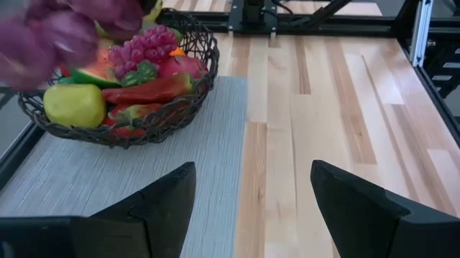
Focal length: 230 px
### The gripper tips — how far from the yellow-green apple at <74, 105>? (in cm)
29.8 cm

